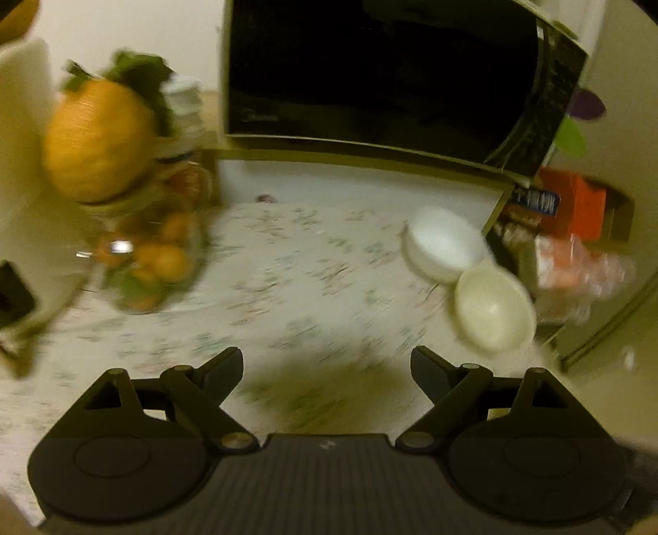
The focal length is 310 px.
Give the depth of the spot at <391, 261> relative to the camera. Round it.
Somewhere near 38 cm.
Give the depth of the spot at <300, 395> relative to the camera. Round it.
Somewhere near 25 cm.
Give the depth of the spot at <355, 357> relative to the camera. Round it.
Somewhere near 29 cm.
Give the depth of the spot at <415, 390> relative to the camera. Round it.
Somewhere near 27 cm.
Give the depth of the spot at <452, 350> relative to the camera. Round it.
Somewhere near 31 cm.
